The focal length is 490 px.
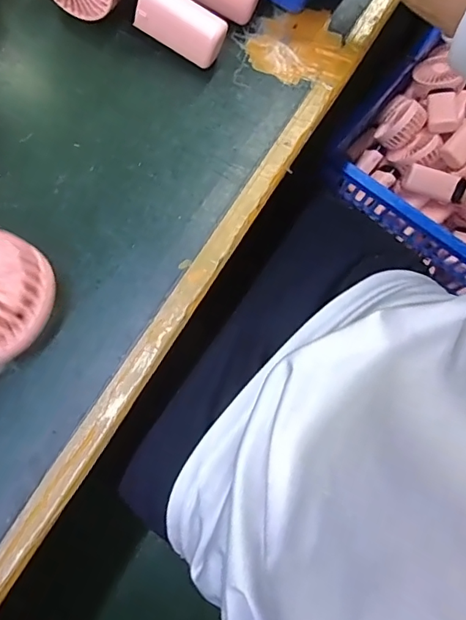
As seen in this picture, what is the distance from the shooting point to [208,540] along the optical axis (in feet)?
1.458

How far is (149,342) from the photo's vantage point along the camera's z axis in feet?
1.199

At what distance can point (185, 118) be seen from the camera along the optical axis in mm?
394

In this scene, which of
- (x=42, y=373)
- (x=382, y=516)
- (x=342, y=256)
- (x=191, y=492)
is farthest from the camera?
(x=342, y=256)

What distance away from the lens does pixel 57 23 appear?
397 millimetres

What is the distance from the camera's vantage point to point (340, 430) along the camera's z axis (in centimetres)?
38.0

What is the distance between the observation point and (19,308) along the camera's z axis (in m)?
0.305

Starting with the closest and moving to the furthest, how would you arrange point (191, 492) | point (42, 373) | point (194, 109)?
point (42, 373), point (194, 109), point (191, 492)

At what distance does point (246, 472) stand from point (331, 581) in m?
0.136

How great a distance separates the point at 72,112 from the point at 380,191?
0.508m

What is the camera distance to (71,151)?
0.380 metres

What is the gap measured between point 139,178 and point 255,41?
0.555 feet

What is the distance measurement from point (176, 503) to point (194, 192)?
0.910 feet

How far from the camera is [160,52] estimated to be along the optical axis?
15.78 inches

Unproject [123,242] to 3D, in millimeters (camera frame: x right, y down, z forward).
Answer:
(-89, -57, 375)

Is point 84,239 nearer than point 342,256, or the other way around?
point 84,239

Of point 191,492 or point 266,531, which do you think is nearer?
point 266,531

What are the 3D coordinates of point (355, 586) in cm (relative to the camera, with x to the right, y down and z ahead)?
(6.0, 13.8, 29.0)

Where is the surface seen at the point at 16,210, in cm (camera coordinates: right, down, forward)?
(-17.7, -8.4, 36.9)

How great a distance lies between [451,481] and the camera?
0.275m

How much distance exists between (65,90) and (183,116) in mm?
108
